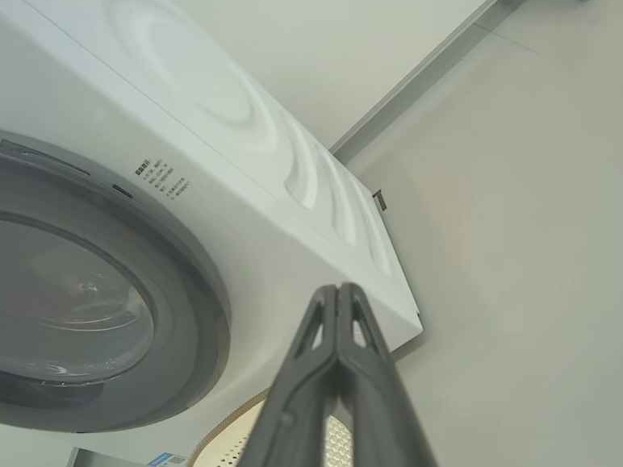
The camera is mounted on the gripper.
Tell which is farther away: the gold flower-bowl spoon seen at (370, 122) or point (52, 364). There isn't a gold flower-bowl spoon in this view.
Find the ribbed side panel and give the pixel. (189, 93)
